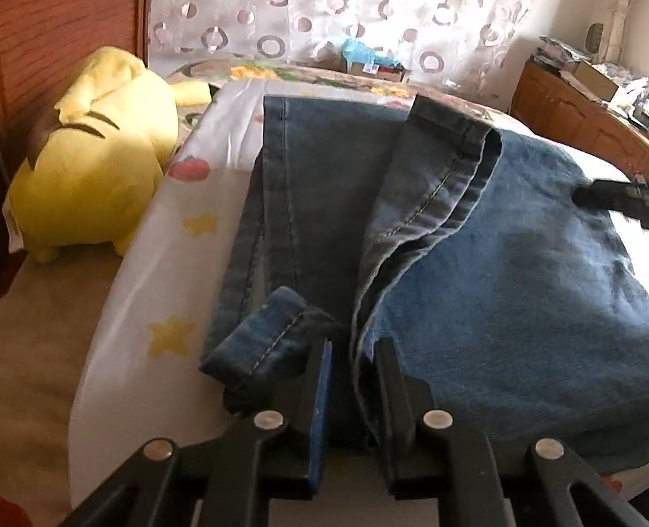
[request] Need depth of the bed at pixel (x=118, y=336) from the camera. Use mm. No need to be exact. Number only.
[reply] 152
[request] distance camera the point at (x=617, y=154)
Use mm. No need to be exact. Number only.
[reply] 1202
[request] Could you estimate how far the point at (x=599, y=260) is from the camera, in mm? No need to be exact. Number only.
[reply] 193
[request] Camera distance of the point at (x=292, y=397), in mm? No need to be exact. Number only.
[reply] 86
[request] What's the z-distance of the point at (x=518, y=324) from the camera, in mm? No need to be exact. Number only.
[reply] 154
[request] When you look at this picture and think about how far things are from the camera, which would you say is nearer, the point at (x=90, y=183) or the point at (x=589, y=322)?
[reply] point at (x=589, y=322)
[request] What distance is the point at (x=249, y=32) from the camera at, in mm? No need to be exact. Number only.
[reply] 1650
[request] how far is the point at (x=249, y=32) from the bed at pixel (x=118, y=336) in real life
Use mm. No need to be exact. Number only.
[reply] 1993
